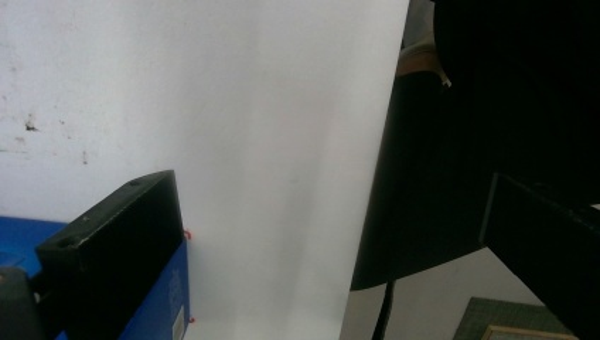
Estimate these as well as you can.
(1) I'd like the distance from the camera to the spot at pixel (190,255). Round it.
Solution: 10 inches
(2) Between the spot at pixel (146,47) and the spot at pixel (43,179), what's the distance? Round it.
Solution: 5 inches
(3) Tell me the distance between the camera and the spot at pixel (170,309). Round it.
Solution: 9 inches
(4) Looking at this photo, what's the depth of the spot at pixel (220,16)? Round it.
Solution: 8 inches
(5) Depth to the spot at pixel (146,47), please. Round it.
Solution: 8 inches
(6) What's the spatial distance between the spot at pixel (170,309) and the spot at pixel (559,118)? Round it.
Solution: 16 inches
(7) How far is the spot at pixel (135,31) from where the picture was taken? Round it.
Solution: 8 inches
